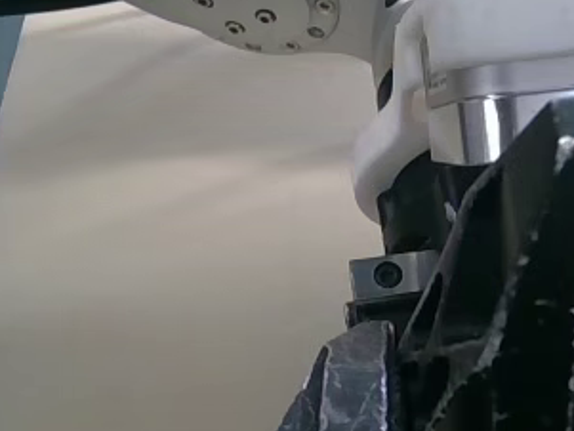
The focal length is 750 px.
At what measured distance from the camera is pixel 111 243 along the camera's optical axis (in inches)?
9.13

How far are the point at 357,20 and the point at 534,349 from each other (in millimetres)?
152

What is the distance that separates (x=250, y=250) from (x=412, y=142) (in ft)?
0.267

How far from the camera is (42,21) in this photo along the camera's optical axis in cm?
31.3

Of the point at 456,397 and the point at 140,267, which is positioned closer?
the point at 456,397

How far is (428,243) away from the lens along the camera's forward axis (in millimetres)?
154

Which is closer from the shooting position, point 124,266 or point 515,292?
point 515,292

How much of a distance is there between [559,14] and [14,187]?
20.6 cm

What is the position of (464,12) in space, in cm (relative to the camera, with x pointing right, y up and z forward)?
(2.2, 2.5, 9.1)

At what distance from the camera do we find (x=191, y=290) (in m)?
0.214

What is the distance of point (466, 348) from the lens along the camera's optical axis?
0.215ft

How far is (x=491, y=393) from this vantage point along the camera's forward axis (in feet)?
0.202

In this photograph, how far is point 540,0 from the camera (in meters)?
0.089

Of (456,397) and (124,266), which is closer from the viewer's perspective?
(456,397)

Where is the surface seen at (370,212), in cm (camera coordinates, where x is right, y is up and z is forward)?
(1.9, 0.1, 17.1)

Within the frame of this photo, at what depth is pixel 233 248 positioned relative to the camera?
22.2 cm

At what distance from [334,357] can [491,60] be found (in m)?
0.041

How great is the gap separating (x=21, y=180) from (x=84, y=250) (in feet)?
0.137

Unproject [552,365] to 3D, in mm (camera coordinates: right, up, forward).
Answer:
(22, -13, 60)

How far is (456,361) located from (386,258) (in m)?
0.070

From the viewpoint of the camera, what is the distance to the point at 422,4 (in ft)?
0.318
